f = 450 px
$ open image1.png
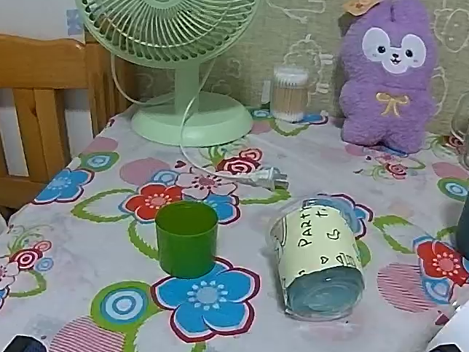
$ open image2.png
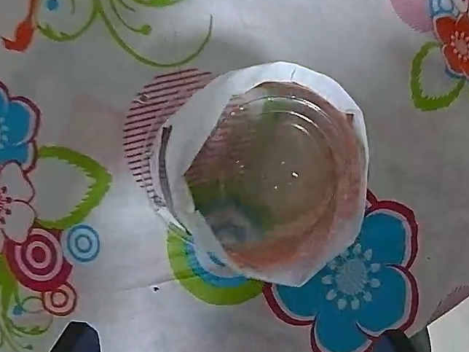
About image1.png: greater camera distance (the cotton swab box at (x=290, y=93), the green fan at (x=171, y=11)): the cotton swab box
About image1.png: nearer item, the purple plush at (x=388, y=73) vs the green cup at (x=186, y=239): the green cup
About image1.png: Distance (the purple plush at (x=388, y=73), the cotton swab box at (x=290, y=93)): 16 centimetres
